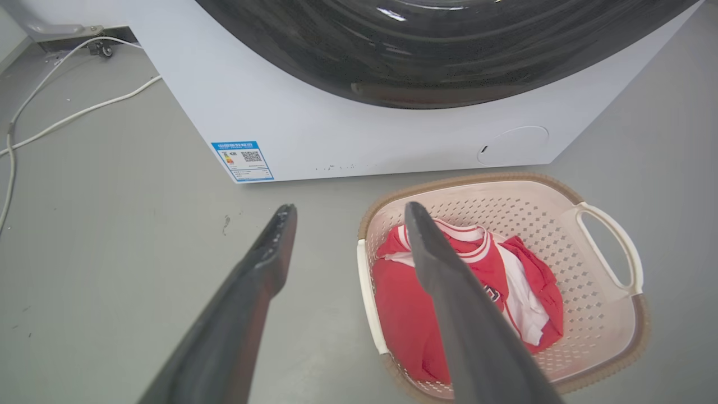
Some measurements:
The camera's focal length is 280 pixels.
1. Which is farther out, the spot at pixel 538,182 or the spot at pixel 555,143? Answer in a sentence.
The spot at pixel 555,143 lies farther out.
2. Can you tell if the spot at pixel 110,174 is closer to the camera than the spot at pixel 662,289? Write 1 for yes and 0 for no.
0
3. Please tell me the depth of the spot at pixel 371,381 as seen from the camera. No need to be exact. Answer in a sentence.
The camera is 381mm from the spot at pixel 371,381.
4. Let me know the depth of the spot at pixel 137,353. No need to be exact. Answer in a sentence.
The depth is 406mm.
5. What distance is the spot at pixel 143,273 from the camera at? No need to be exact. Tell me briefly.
About 472mm from the camera.
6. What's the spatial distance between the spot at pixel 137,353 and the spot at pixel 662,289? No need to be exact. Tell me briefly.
859mm
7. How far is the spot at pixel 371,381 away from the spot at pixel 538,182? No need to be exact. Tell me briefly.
About 362mm apart.
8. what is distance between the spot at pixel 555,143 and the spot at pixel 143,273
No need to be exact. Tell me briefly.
About 764mm, straight-line.
